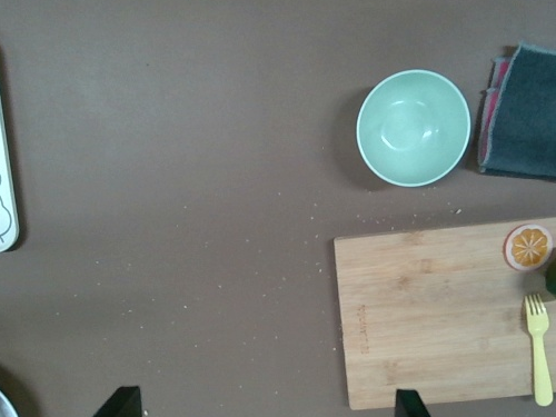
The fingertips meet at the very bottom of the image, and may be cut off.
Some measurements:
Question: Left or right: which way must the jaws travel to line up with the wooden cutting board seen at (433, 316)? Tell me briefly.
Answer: Right, that's it.

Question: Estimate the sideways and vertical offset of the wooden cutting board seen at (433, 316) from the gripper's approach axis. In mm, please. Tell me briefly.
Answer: The gripper should go 180 mm right and 75 mm down.

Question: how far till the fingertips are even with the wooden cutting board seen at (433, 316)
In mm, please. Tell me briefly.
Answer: Close to 369 mm.

